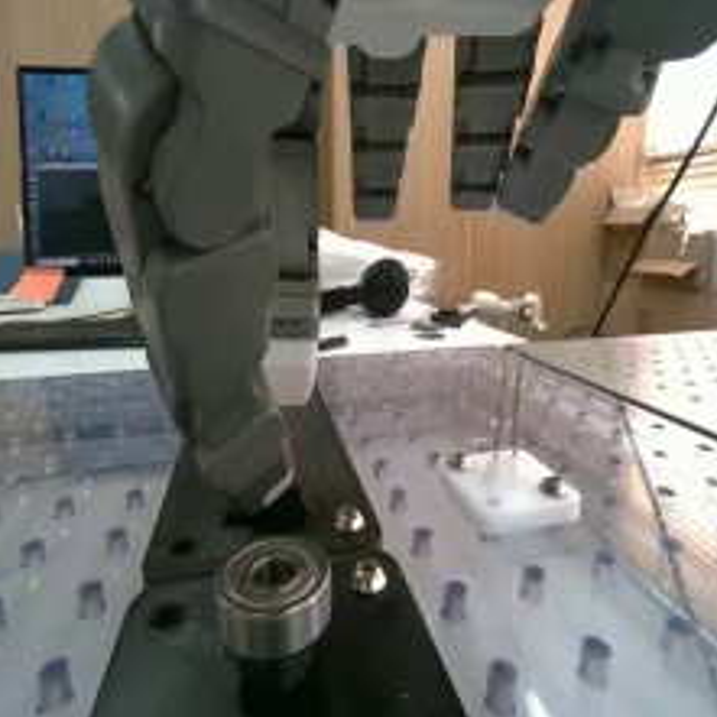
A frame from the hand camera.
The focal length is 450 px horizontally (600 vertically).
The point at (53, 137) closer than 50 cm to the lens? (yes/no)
No
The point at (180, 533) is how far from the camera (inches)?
~5.3 in
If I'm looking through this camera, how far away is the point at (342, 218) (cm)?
~251.2 cm
